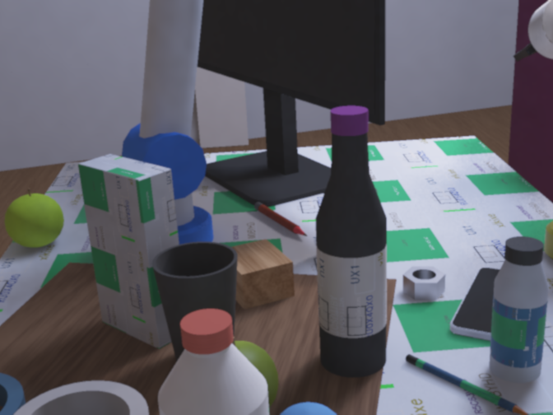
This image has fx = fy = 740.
If you measured from the camera, how much farther would the marker at (279, 219) be than the bottle at (351, 255)? Use centimeters.
37.2 centimeters
At what distance from the camera does the point at (361, 33) appear? Use centimeters.
87.1 centimeters
camera to the pen at (465, 384) distance pls
Use centimeters.
61.5 centimeters
Which one is closer up, the point at (275, 131) or the point at (510, 274)?
the point at (510, 274)
In this picture, how far from the camera is the point at (501, 361)? Use centimeters.
62.5 centimeters
Which of the point at (81, 216) and the point at (235, 345) is the camera farther from?
the point at (81, 216)
Can you tell how far the point at (390, 204) is from the camera? Use centimeters.
102.7 centimeters
